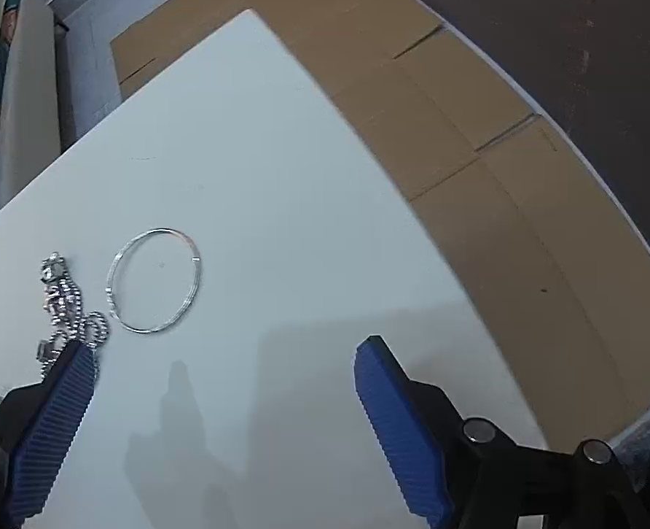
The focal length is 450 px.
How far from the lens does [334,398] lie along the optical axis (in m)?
0.153

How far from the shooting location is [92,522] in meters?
0.161

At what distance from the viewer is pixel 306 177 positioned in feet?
0.610

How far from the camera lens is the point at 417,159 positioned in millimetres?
676

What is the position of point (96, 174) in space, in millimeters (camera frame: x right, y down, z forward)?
(-133, -52, 236)

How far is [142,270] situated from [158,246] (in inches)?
0.54

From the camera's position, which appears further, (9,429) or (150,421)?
(150,421)

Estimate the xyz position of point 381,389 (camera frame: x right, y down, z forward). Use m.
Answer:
(0.015, 0.030, 0.107)

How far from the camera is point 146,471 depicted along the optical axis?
16.4 centimetres

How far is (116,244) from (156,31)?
1101mm

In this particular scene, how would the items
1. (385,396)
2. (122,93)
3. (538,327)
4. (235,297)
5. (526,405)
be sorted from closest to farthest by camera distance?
(385,396), (526,405), (235,297), (538,327), (122,93)

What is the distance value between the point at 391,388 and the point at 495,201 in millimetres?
577

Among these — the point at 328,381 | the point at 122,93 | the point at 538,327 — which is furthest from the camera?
the point at 122,93

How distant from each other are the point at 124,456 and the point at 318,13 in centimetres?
93.0

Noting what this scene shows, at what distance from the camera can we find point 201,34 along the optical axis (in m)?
0.965

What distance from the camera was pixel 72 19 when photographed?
4.228 ft

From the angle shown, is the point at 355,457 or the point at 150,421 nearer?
the point at 355,457

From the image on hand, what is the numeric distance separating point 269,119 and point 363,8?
0.775m

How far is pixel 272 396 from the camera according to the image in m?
0.160

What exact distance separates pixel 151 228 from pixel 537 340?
1.673 feet

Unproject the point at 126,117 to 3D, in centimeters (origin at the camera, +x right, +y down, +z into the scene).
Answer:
(-11.9, -9.0, 24.4)

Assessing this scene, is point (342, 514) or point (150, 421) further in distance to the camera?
point (150, 421)

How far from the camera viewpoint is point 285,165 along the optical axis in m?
0.191
